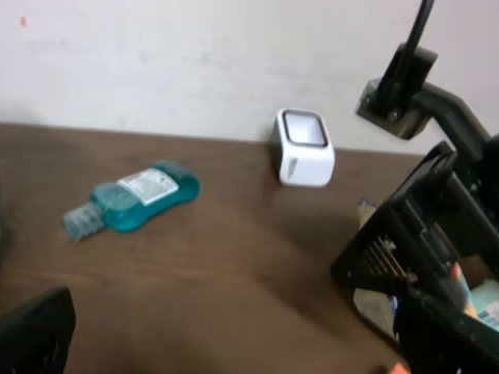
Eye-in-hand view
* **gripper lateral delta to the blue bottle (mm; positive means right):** -125
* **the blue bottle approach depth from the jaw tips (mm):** 281
